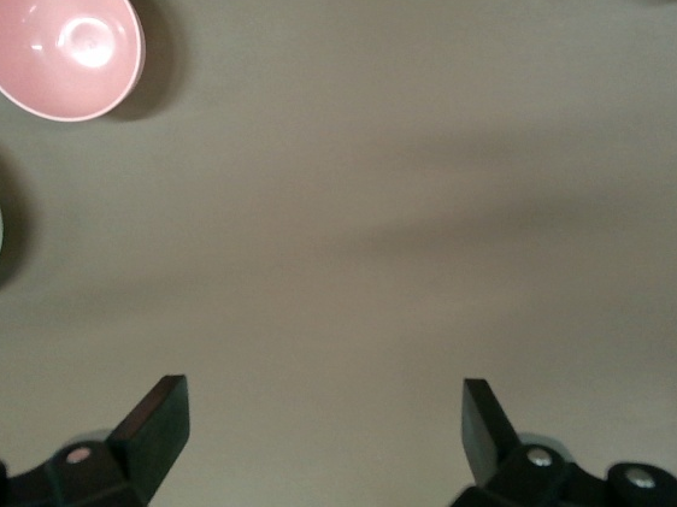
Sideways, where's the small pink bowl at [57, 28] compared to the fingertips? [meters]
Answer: Left: 0.260 meters.
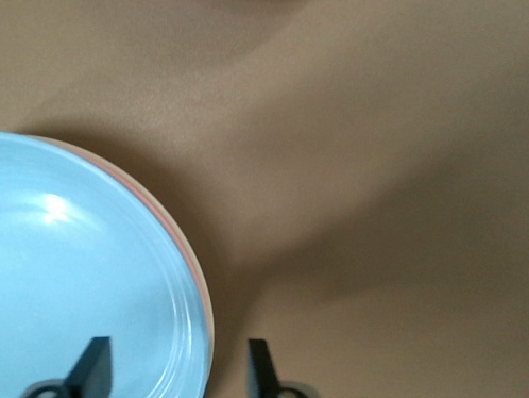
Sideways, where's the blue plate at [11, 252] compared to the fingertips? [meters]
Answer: Left: 0.099 meters.
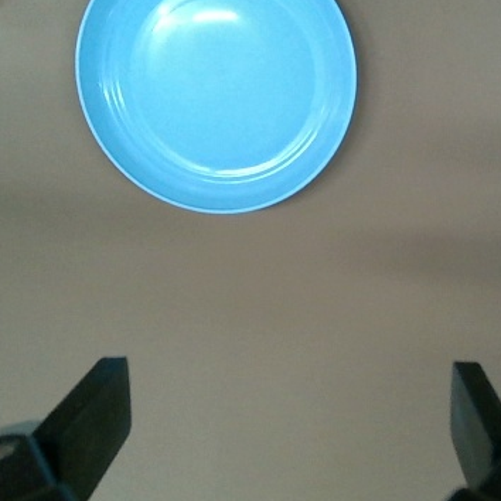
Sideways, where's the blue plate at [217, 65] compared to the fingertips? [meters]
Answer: Left: 0.071 meters.
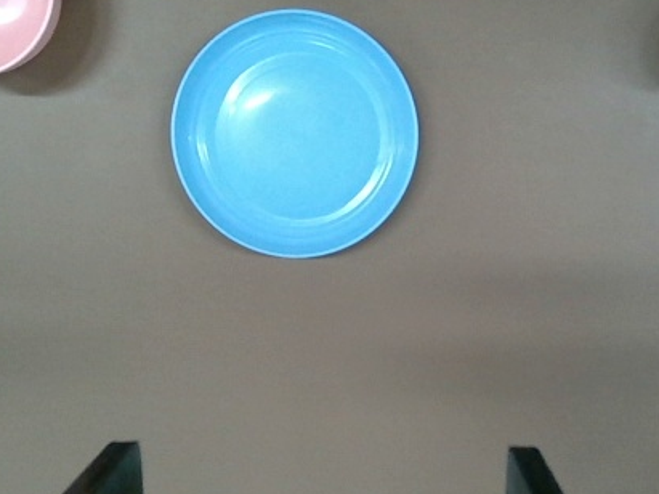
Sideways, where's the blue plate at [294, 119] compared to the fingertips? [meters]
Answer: Left: 0.050 meters.
